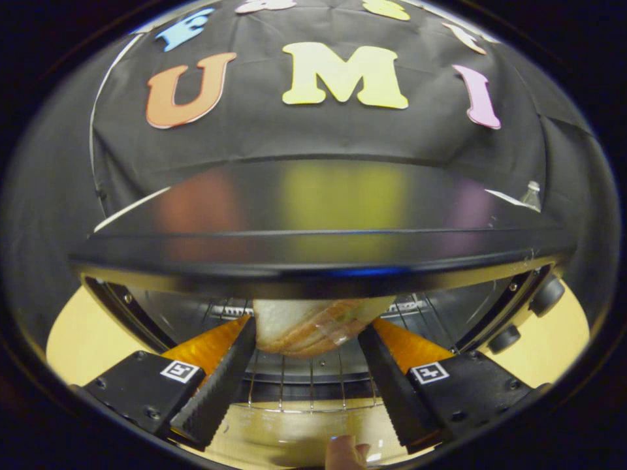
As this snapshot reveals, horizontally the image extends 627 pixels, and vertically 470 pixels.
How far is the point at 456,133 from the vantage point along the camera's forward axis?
18.83 inches

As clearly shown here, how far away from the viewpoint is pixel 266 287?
2.61 inches

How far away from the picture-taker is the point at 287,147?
1.696 feet

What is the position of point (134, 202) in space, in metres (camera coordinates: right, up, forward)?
(-0.585, 0.133, 0.508)

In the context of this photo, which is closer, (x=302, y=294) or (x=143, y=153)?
(x=302, y=294)

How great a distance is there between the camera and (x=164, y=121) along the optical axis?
43.7 cm

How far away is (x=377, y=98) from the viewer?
18.32 inches

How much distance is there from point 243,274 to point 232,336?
0.255ft

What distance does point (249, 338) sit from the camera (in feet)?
0.38

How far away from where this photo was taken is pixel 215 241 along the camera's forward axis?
7.8cm

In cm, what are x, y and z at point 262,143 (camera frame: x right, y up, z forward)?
(-13.3, 28.1, 50.9)

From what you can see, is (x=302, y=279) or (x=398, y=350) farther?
(x=398, y=350)

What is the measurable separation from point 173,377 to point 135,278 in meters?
0.05

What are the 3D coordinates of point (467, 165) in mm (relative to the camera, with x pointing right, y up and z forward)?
(496, 264, 521)

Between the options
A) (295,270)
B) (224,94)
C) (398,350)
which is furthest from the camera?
(224,94)

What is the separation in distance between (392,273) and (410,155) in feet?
1.92

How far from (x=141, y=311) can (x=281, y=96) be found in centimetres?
61.6

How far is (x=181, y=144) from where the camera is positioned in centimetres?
47.8

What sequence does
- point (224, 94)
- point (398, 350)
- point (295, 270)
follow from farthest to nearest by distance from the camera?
point (224, 94), point (398, 350), point (295, 270)

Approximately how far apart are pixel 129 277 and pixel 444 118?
0.76 metres

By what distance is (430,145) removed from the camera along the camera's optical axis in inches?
19.86

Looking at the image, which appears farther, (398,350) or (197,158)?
(197,158)

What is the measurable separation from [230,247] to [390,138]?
586 mm
